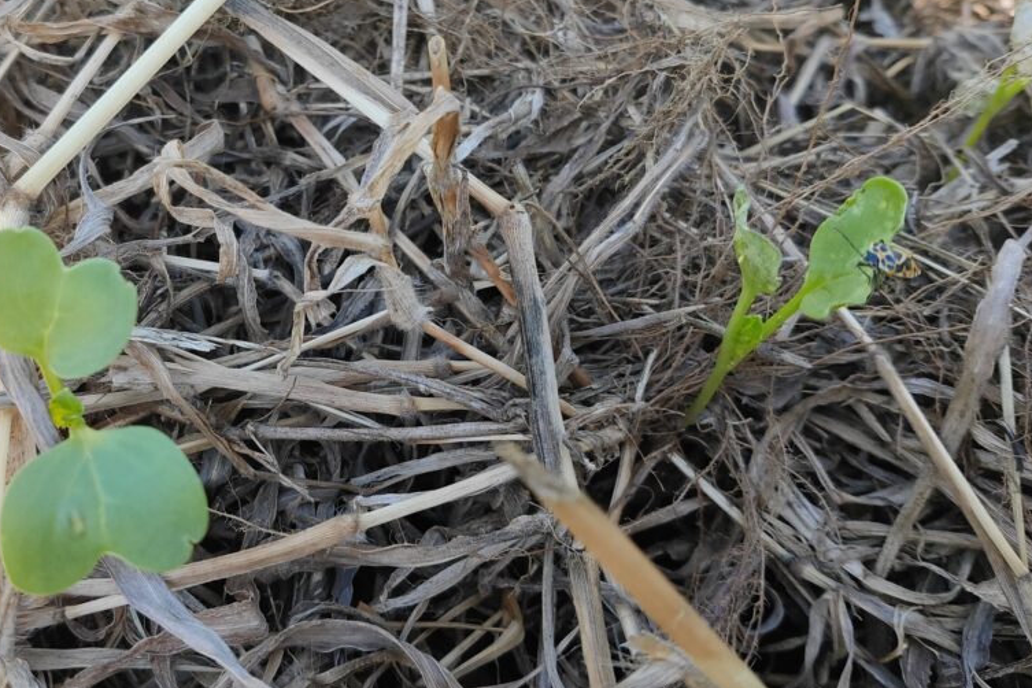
Question: How far do you reckon the spot at pixel (854, 577) is from the heart-shaped cotyledon leaf seen at (102, 509) (inches)?
Answer: approx 4 in

Question: From this vantage point, how far off is the heart-shaped cotyledon leaf seen at (102, 509) (inches)?
Answer: That's 5 in.

Question: Of the two, the small green sprout seen at (87, 462) and the spot at pixel (944, 650), which one is farther back?
Answer: The spot at pixel (944, 650) is deeper.

Question: Depth to the spot at pixel (1006, 533), please. In inches, please.
Answer: Looks like 6 in.

Question: What depth does the camera see the spot at pixel (854, 577) at (inches)?
Answer: Approximately 7 in.

